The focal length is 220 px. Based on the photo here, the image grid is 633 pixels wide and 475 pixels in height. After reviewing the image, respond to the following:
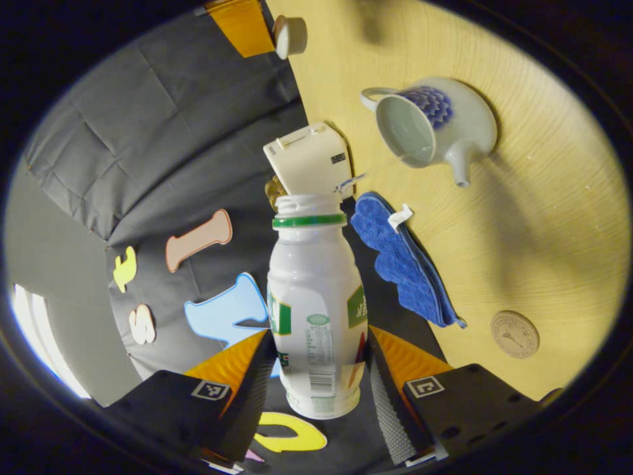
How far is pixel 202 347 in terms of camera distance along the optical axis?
1.766 ft

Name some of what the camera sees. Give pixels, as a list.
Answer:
- water bottle [315,300]
- open teapot [429,129]
- coaster [513,334]

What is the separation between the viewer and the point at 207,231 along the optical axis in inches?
25.68

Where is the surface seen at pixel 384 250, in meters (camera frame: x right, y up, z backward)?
(0.142, -0.030, -0.422)

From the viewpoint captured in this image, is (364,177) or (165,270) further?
(165,270)

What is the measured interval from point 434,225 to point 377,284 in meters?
0.294

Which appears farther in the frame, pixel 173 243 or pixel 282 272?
pixel 173 243

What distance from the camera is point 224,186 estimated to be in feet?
2.272

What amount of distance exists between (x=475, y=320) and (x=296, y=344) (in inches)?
13.25

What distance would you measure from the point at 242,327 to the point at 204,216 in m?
0.447

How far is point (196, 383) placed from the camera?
58mm

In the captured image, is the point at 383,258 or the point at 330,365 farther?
the point at 383,258

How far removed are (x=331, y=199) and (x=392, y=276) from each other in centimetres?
41.1

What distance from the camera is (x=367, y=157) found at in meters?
0.361

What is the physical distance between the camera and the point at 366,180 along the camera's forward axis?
43.2 centimetres

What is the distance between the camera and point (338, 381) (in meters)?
0.094

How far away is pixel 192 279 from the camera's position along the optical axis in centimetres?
61.1

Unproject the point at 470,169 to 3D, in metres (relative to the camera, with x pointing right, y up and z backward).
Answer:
(0.151, 0.077, -0.156)
